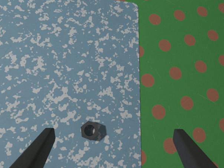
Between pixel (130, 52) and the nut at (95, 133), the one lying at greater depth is pixel (130, 52).
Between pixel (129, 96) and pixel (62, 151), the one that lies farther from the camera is pixel (129, 96).
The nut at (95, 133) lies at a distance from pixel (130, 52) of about 16 centimetres.
